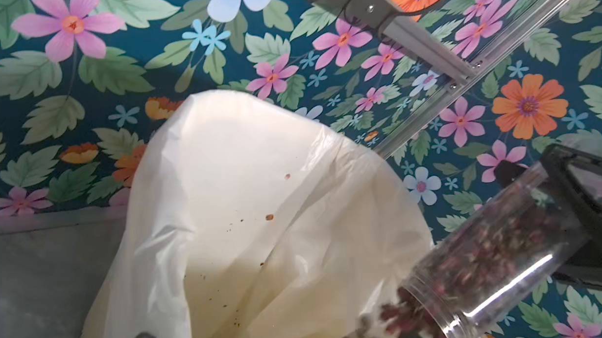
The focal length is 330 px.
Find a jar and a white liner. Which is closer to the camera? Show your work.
Jar: pixel (495, 257), depth ≈ 21.0 cm
White liner: pixel (236, 181), depth ≈ 29.7 cm
Comparison: 21.0 < 29.7
Answer: jar
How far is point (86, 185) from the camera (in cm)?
42.9
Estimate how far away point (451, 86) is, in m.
0.708
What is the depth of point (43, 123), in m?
0.329
